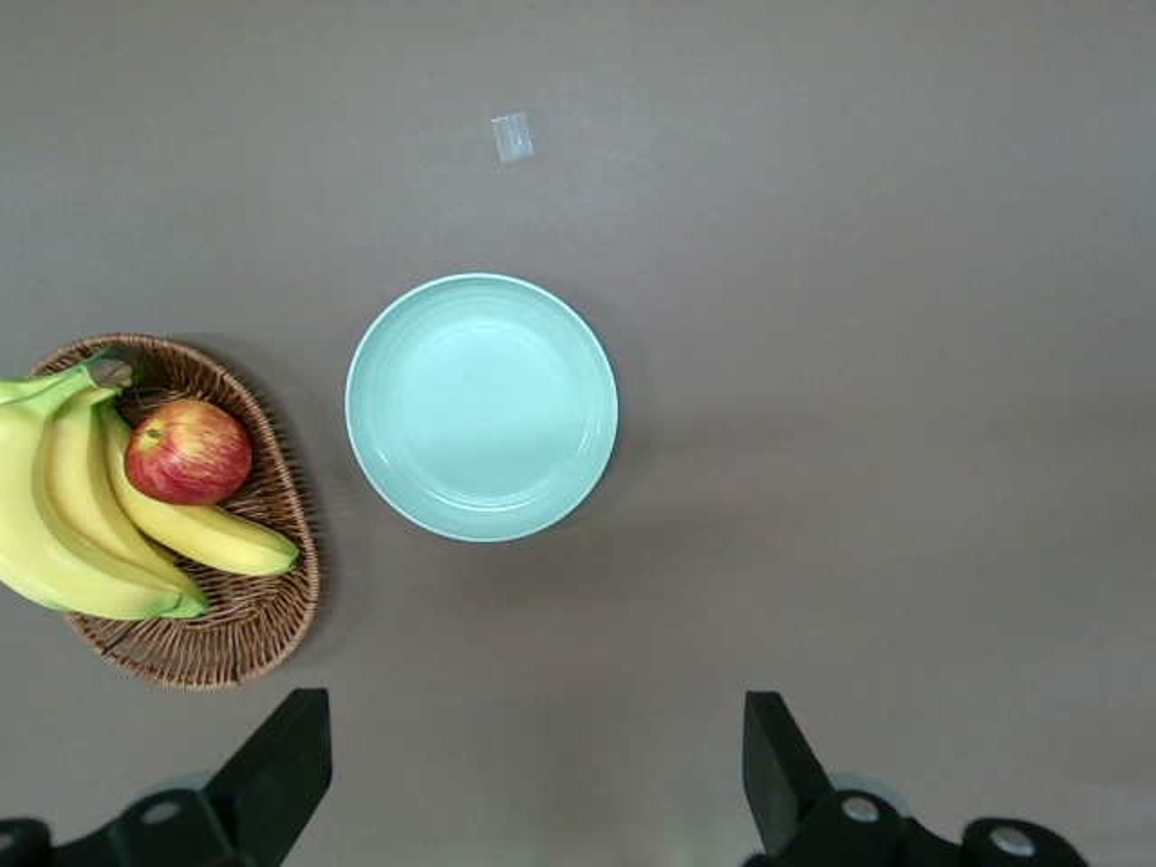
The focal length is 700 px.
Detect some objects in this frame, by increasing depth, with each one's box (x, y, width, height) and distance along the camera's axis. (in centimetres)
- yellow banana bunch: [0, 352, 298, 268], 45.6 cm
- red apple: [125, 397, 126, 109], 46.3 cm
- clear tape piece: [491, 114, 44, 49], 49.2 cm
- turquoise plate: [345, 273, 273, 269], 52.9 cm
- brown wicker basket: [31, 332, 289, 358], 55.0 cm

